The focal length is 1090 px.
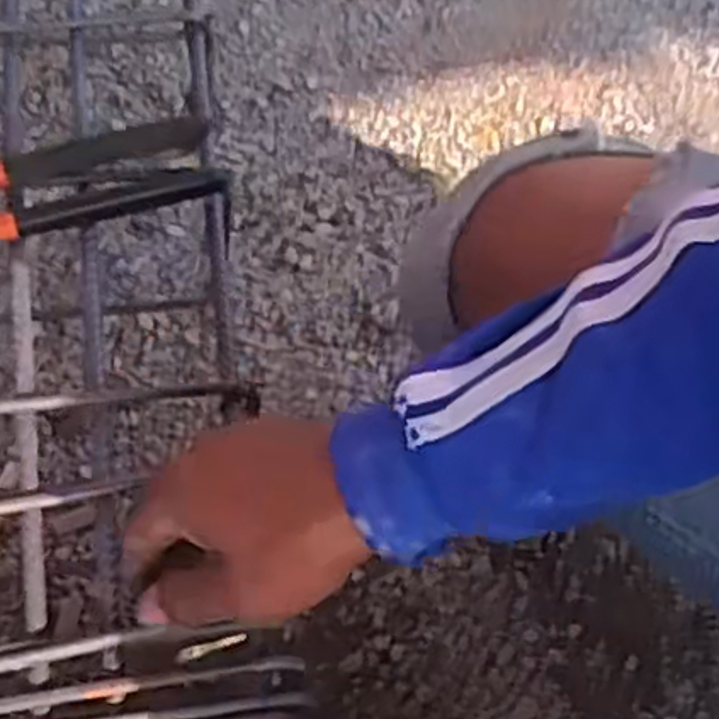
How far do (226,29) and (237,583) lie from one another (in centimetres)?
64.0

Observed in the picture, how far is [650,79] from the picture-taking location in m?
0.933

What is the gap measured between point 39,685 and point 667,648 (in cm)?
41.7

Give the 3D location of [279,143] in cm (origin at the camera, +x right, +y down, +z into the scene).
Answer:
(-6.4, -16.8, 86.9)

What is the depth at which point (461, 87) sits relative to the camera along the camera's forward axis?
911 millimetres

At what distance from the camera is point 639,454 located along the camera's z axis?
1.286ft

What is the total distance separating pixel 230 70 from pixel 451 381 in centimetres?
58.9

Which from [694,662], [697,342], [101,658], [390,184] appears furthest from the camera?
[390,184]

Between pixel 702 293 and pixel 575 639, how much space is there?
39.3 cm

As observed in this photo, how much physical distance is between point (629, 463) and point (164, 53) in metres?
0.620

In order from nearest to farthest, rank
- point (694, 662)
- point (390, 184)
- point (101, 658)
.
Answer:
point (101, 658), point (694, 662), point (390, 184)

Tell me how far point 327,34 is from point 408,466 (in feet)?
2.038

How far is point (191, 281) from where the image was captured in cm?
80.7

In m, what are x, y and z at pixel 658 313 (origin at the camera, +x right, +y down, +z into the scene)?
(0.096, -0.014, 0.369)

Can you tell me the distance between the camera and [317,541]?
15.58 inches

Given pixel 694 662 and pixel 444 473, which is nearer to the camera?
pixel 444 473

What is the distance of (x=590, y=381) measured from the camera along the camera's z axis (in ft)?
1.240

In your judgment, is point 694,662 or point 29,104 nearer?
point 694,662

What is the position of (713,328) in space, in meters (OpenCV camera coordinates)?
(0.112, -0.009, 0.367)

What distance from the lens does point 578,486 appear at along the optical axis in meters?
0.398

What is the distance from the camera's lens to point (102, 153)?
59.4 centimetres

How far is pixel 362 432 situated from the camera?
1.318ft
